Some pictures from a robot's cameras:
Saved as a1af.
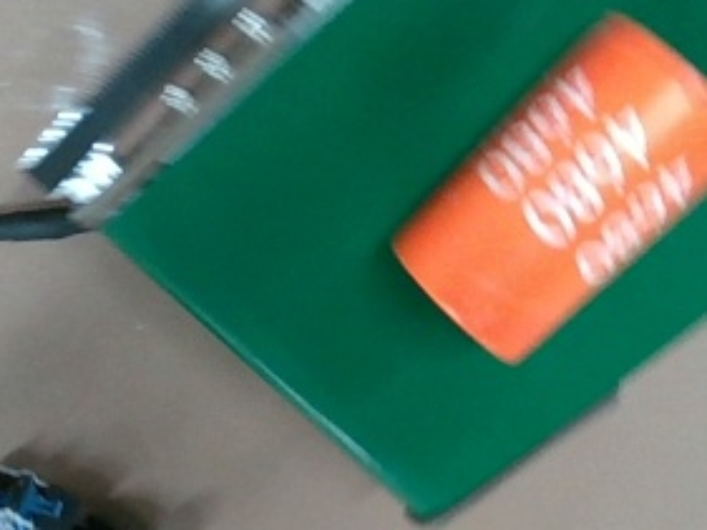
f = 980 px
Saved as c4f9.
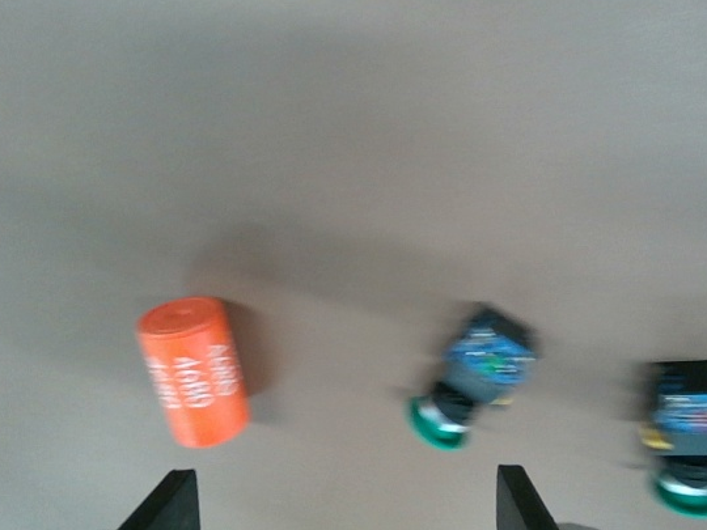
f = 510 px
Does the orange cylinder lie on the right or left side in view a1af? right
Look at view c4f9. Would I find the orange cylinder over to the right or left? left
